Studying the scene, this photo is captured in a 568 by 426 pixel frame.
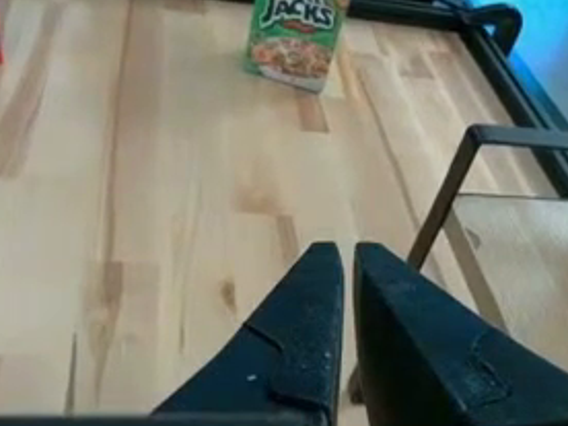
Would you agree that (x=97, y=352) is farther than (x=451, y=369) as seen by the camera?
Yes

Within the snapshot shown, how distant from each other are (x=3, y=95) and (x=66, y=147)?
72 mm

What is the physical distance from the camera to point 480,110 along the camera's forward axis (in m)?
0.613

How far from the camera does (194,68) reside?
1.839 ft

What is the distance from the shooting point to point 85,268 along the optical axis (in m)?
0.390

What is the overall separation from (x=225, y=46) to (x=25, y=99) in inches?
7.44

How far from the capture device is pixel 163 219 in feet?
1.413

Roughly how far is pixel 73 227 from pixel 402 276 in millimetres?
348

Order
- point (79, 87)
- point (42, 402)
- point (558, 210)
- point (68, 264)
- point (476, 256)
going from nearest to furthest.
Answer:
point (476, 256), point (558, 210), point (42, 402), point (68, 264), point (79, 87)

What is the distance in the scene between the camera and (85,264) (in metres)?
0.392

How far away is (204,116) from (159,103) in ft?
0.119

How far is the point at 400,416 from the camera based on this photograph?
0.263ft

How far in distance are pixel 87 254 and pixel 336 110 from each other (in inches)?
9.97

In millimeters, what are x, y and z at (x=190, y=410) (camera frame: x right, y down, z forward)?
(-8, 17, 60)

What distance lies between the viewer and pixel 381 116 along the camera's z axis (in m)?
0.569

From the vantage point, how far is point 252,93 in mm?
553

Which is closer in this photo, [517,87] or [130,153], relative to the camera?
[130,153]

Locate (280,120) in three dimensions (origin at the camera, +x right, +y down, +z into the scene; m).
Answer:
(-0.002, -0.074, 0.535)

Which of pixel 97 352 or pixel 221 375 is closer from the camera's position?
pixel 221 375

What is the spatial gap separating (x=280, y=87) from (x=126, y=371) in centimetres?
29.7

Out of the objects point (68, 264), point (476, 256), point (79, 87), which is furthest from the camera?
point (79, 87)

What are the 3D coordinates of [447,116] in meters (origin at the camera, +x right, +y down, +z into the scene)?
(0.145, -0.086, 0.591)

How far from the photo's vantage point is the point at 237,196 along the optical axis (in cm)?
46.0
